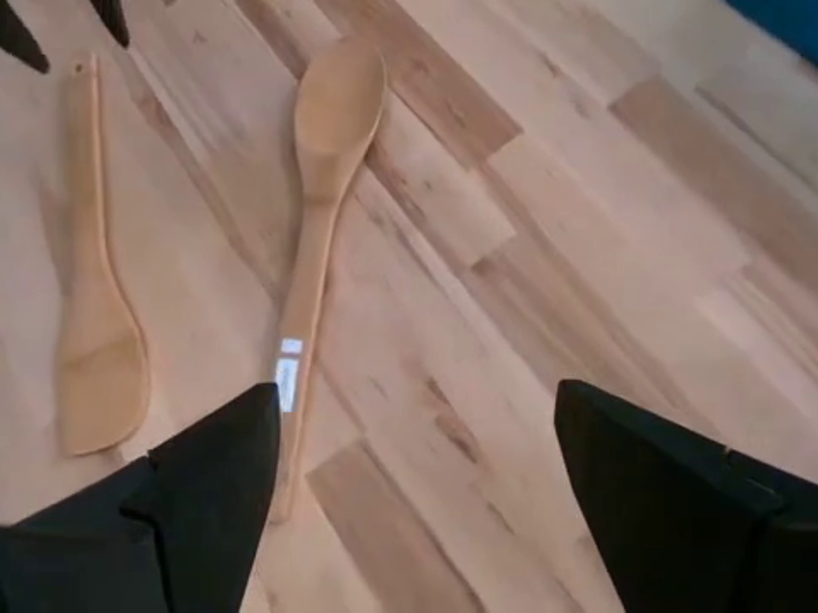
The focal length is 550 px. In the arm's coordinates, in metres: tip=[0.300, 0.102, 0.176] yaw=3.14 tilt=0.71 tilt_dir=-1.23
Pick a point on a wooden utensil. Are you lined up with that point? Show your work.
Wooden utensil: at (343, 84)
Where the gripper would land if lowered straight down: (497, 447)
Error right in the image: about -0.084 m
Error up in the image: about 0.233 m
Image right, in the arm's axes = (cos(yaw), sin(yaw)) = (cos(3.14), sin(3.14)) = (-1.000, 0.002)
Image up, in the arm's axes = (-sin(yaw), cos(yaw)) = (-0.002, -1.000)
Move = error right * image right + error up * image up = -0.084 * (-1.000, 0.002) + 0.233 * (-0.002, -1.000) = (0.084, -0.233) m
Target = tip + move = (0.300, 0.102) + (0.084, -0.233) = (0.384, -0.131) m
Distance to move = sqrt(0.084^2 + (-0.233)^2) = 0.248 m
Lined up (within 0.02 m)? 0.248 >= 0.02, so no
